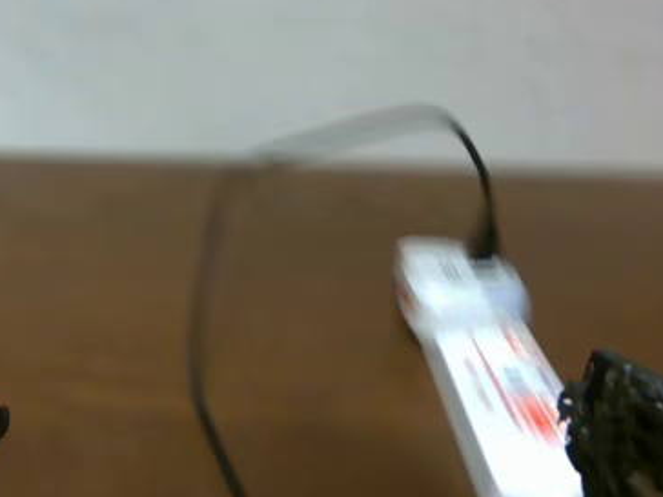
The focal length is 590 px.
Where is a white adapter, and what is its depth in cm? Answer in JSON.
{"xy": [461, 292], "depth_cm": 34.3}
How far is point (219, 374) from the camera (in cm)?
35.1
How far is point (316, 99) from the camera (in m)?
0.605
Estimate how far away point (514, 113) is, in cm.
61.6
